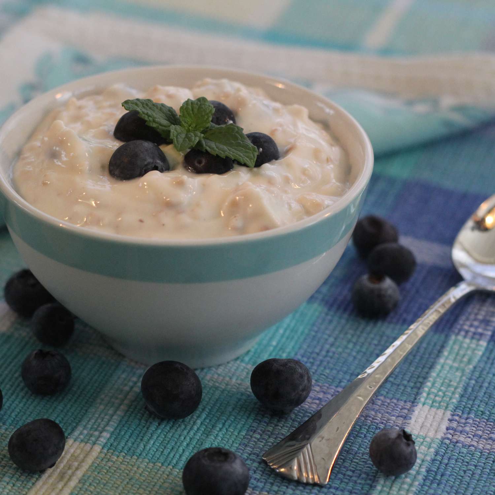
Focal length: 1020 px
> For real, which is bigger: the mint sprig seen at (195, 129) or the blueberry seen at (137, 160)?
the mint sprig
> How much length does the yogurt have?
approx. 10.0 cm
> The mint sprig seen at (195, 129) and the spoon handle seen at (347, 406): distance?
approx. 9.5 cm
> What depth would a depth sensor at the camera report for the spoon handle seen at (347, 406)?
approx. 29.8 cm
